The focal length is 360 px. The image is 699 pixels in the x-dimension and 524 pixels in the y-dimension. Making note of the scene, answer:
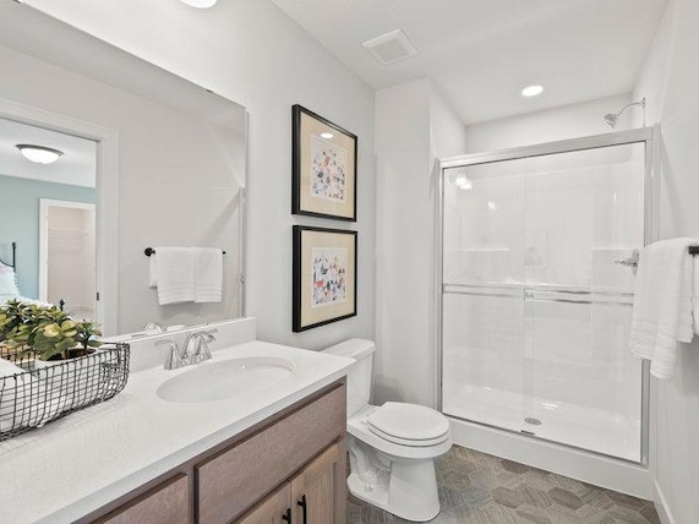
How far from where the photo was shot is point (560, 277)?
2270 mm

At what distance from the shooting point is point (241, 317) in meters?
1.63

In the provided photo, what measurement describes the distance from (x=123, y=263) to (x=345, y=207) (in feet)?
4.24

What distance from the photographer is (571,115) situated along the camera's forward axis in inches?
109

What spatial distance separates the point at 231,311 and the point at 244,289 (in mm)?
113

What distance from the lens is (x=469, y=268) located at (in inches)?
98.0

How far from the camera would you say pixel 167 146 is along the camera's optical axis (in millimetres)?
1355

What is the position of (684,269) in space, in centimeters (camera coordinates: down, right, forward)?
(3, 108, 112)

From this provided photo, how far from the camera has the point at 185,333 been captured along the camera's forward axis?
140 cm

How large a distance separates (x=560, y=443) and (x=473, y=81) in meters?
2.38

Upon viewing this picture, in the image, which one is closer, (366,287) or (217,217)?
(217,217)

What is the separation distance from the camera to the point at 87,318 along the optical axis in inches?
45.2

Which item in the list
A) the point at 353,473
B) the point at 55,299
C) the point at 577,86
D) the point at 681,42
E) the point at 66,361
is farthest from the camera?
the point at 577,86

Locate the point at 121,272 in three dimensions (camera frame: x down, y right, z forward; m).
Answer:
(0.03, -0.76, 1.24)

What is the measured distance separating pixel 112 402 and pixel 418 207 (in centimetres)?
200

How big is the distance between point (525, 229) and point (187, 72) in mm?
2088

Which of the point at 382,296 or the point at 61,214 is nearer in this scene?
the point at 61,214

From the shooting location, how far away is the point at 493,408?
244 cm

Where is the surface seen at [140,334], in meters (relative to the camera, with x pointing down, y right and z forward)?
(0.25, -0.72, 1.28)

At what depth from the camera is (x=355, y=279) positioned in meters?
2.36

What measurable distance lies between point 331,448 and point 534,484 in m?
1.40

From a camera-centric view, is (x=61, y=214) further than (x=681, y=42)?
No

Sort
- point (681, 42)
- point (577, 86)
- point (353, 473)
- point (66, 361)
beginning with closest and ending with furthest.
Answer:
point (66, 361)
point (681, 42)
point (353, 473)
point (577, 86)
